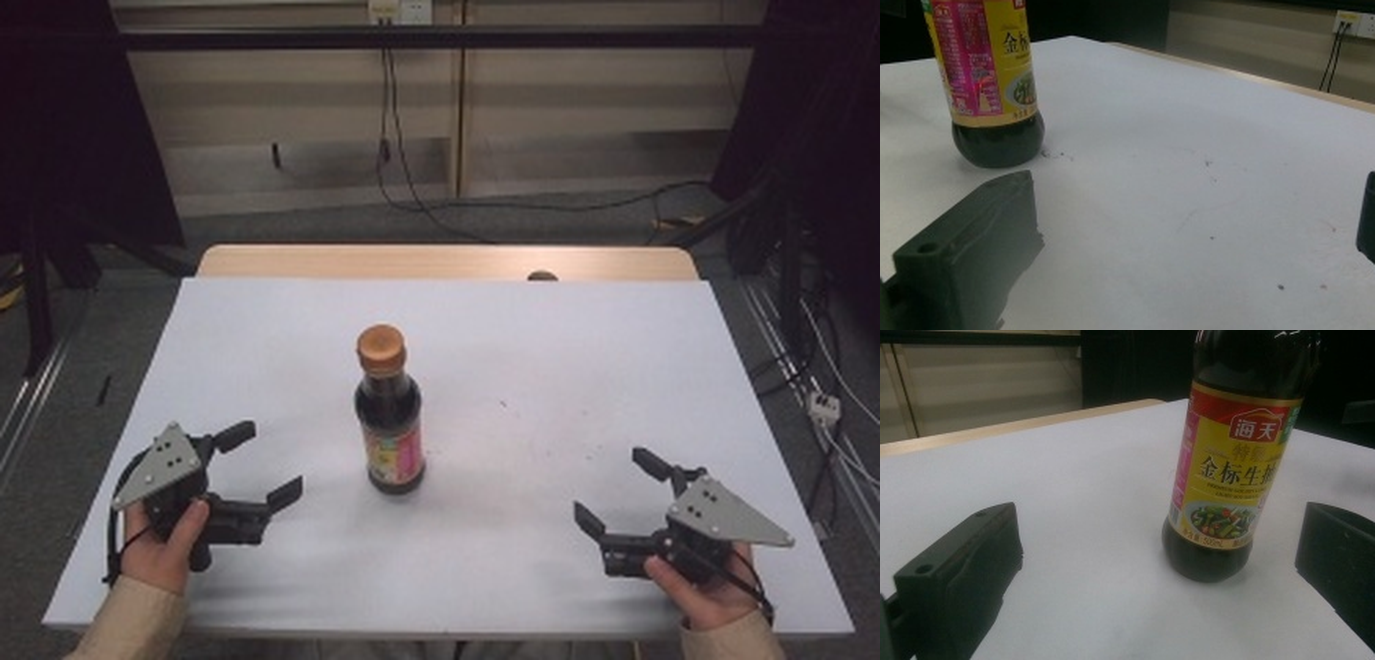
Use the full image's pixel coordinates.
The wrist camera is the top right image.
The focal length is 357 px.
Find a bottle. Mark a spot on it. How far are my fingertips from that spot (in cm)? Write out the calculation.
Where the fingertips would meet: at (1191, 182), depth ≈ 11.2 cm
Bottle: at (986, 71), depth ≈ 22.7 cm
Ahead = object depth - fingertip depth = 22.7 - 11.2 = 11.5 cm
Right of the fingertips ≈ -12.2 cm
Down from the fingertips ≈ -6.4 cm
Distance = √(ahead² + right² + down²) = √(11.5² + (-12.2)² + (-6.4)²) = 17.9 cm
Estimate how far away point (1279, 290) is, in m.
0.178
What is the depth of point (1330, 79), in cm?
143.2
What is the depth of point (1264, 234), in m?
0.215
